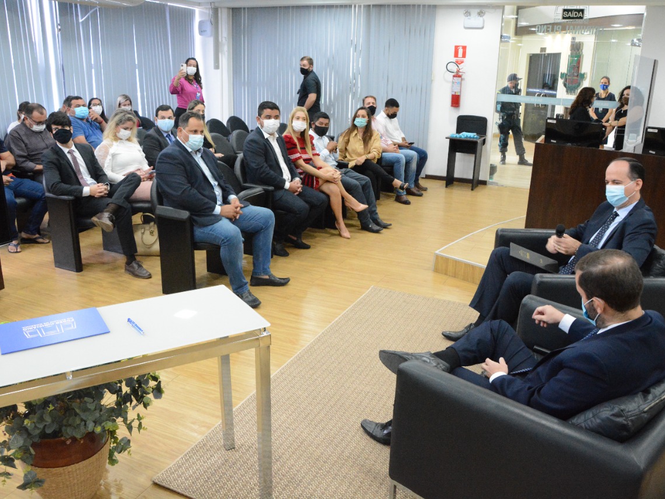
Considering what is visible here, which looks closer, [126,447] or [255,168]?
[126,447]

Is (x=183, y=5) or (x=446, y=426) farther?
(x=183, y=5)

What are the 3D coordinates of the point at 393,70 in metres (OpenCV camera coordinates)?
(0.90, -2.64, 8.83)

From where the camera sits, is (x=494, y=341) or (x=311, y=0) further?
(x=311, y=0)

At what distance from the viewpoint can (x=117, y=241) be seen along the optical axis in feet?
17.5

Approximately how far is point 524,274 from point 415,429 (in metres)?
1.51

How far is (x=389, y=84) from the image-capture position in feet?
29.3

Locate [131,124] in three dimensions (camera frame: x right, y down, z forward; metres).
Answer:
(-1.78, -1.11, 5.32)

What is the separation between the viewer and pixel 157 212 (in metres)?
4.16

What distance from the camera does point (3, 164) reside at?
5.50 meters

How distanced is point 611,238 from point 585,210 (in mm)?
2452

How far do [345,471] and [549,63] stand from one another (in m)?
7.42

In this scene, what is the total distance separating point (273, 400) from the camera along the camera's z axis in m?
3.07

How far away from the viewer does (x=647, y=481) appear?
169 cm

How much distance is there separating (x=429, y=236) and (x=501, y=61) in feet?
12.0

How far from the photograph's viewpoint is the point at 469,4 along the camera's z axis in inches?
321

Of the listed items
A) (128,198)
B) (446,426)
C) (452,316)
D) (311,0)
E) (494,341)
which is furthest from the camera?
(311,0)

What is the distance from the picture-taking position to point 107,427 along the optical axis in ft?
6.87

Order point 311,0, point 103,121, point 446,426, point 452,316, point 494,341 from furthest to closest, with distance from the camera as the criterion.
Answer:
point 311,0 → point 103,121 → point 452,316 → point 494,341 → point 446,426

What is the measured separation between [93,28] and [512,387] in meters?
7.91

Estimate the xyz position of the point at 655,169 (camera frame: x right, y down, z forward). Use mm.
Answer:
(2824, -696, 5224)

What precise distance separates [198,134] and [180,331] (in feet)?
8.17

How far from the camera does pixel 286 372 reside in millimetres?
3336
